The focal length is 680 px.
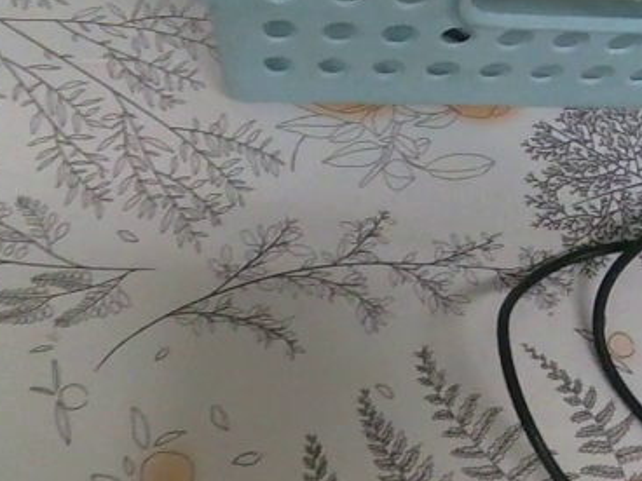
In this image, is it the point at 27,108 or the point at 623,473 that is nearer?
the point at 623,473

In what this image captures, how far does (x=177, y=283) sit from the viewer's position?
18.1 centimetres

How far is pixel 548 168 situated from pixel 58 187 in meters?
0.140

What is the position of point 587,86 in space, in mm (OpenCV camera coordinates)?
(76, -44, 192)

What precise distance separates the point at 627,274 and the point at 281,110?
0.111 metres

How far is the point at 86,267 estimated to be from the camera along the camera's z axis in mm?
180

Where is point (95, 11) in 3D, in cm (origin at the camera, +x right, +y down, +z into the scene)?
(-6.8, -6.9, 20.9)

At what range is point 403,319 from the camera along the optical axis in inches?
7.16

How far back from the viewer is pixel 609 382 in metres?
0.180

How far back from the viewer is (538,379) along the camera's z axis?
0.586 feet

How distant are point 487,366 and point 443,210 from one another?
0.046 metres

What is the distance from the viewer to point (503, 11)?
150mm

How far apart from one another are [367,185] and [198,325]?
0.061 metres

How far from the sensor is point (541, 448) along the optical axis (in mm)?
158

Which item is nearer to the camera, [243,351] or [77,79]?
[243,351]

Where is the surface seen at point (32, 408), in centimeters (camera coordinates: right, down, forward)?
(-7.1, 4.1, 16.6)

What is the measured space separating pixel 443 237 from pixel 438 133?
0.033 meters

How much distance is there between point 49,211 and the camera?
0.185 meters

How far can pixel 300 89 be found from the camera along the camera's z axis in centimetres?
19.1

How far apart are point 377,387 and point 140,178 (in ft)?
0.284
